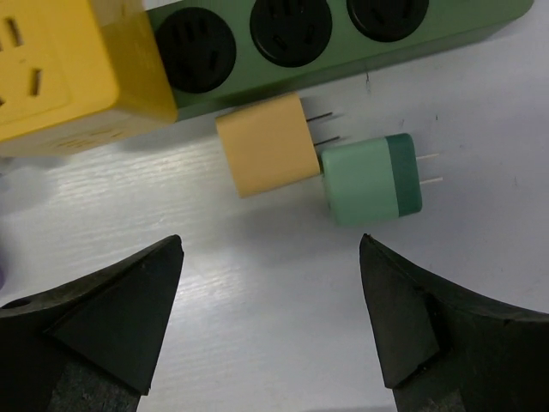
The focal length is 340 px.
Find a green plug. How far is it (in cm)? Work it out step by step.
Pixel: (371, 180)
Edges: (324, 189), (418, 172)
Apparent size = √((418 - 324)² + (189 - 172)²) = 96 px
True size ≈ 4.6 cm
Distance from the camera = focal length · true size / apparent size = 340 · 4.6 / 96 = 16.3 cm
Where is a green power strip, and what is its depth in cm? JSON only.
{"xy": [342, 34], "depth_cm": 15.1}
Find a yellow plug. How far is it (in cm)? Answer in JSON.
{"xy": [265, 144], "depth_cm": 15.8}
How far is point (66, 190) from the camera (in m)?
0.19
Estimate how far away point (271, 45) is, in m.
0.15
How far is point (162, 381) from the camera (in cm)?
20.7
